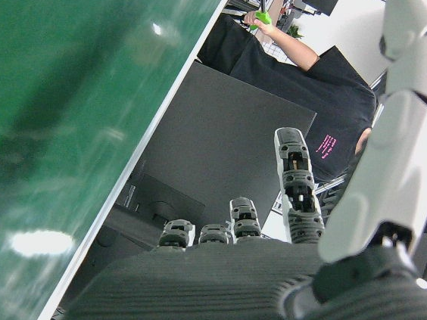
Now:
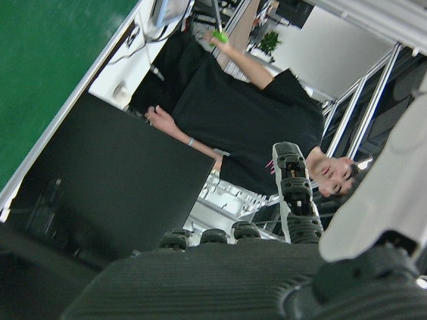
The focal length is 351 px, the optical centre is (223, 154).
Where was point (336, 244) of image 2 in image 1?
on the gripper
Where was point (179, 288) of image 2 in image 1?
on the gripper
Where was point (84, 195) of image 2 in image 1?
[167, 165]
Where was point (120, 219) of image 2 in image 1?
[209, 187]
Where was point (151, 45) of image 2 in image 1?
hidden
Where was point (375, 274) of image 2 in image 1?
on the gripper
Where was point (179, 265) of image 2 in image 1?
on the gripper
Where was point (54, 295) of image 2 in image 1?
hidden
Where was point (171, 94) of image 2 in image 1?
hidden
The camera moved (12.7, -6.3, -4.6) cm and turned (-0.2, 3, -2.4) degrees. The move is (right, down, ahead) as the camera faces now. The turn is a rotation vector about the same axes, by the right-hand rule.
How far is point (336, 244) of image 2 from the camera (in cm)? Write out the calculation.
Match in image 1: it moves with the camera, so can't triangulate
Depth by eye: about 7.7 cm
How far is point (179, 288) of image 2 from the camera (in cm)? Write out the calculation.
Match in image 1: it moves with the camera, so can't triangulate
Depth by eye: about 8.2 cm
